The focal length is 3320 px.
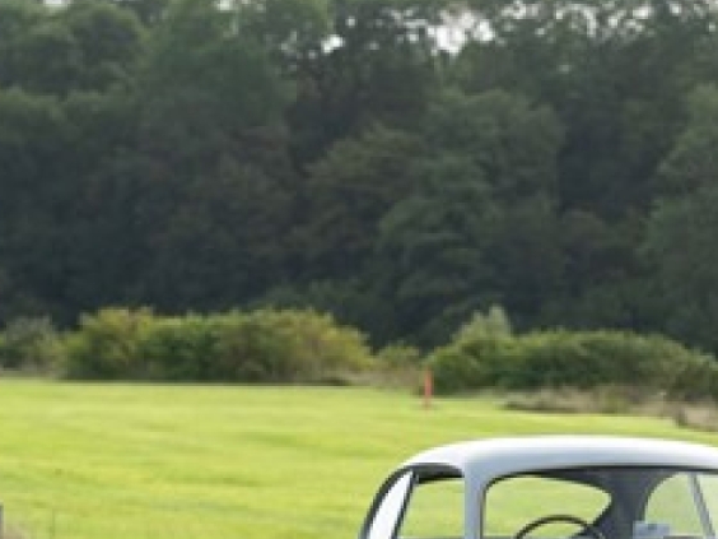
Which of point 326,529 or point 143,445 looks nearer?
point 326,529

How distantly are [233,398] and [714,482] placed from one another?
61.8 meters

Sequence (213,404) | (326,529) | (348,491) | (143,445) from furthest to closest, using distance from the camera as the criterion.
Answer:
(213,404), (143,445), (348,491), (326,529)

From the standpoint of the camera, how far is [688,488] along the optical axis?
14.7 m

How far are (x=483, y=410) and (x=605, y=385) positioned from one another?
9.21 meters

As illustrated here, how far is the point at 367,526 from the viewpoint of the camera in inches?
621

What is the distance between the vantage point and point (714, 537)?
1445 cm

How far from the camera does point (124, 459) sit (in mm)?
55076

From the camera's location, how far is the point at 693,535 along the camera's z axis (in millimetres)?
14397

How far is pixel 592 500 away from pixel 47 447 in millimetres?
44049

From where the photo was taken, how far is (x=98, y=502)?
4593cm

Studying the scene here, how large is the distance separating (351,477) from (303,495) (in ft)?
12.0

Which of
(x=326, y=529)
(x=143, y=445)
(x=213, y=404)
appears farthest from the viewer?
(x=213, y=404)

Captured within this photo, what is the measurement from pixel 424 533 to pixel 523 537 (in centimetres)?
91

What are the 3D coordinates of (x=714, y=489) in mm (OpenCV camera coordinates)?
(1580, 977, 14703)

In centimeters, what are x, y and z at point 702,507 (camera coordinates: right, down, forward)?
(151, 105, 1459)

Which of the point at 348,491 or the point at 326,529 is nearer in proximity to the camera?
the point at 326,529

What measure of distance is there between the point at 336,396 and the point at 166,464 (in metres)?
22.8

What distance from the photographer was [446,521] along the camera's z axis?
49.4 ft

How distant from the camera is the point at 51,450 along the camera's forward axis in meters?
57.5

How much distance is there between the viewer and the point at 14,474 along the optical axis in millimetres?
51781

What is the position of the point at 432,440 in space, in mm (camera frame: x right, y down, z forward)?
(1273, 2970, 57835)
